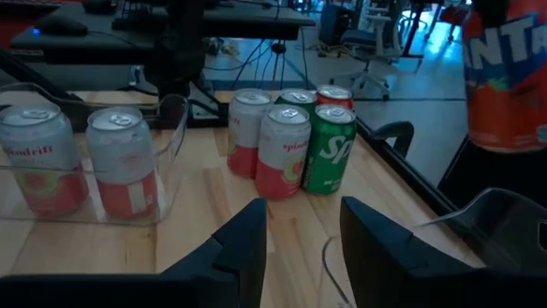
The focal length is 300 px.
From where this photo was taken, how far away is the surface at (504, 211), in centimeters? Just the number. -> 34.6
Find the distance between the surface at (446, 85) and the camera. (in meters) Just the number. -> 3.895
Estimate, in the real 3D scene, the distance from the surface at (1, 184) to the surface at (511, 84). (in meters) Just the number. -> 0.580
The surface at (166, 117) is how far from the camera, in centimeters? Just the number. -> 56.1
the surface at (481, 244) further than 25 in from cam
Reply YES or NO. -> NO
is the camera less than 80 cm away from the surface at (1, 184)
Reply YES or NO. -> YES
